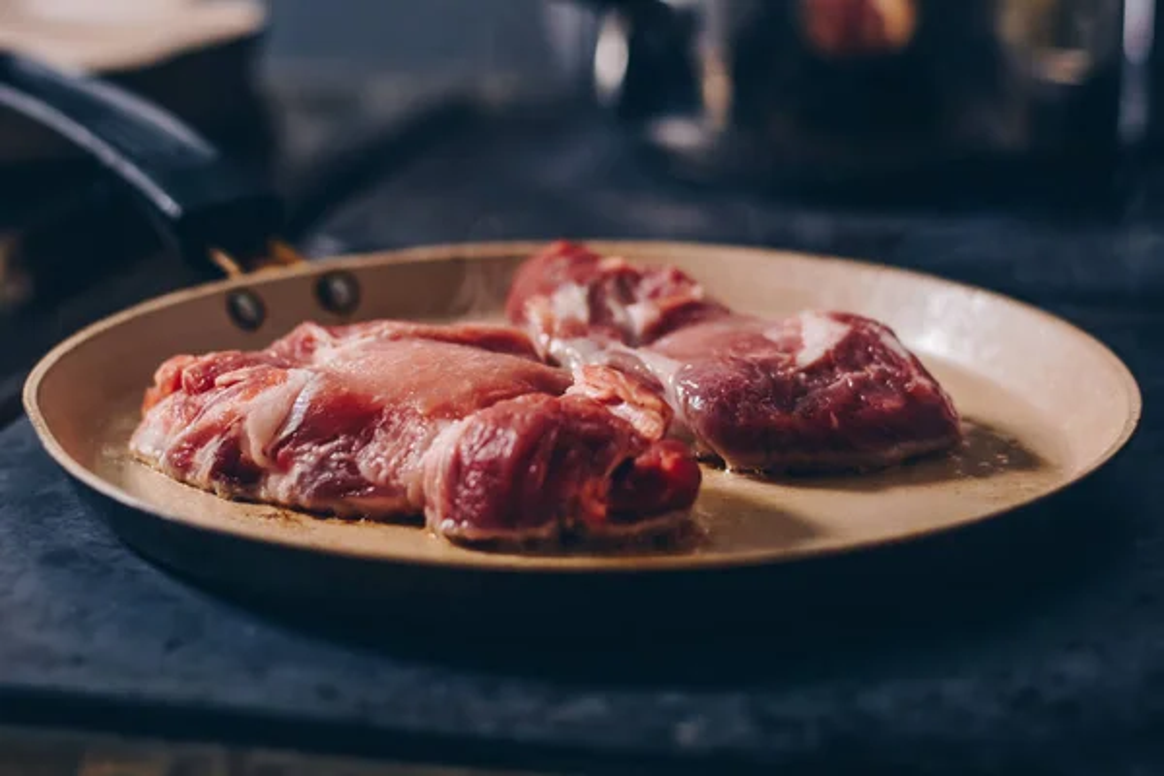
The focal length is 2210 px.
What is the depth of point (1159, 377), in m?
0.64
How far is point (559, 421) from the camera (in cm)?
49.1
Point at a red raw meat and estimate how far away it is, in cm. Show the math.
Location: (421, 433)
Edge pixels: (146, 402), (697, 468)
Size in the image = √((697 - 146)² + (468 - 402)²) = 555 px
Real size ≈ 13.0 cm
Distance = focal length × real size / size in the image = 2210 × 13.0 / 555 = 51.8 cm
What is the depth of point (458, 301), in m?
0.68
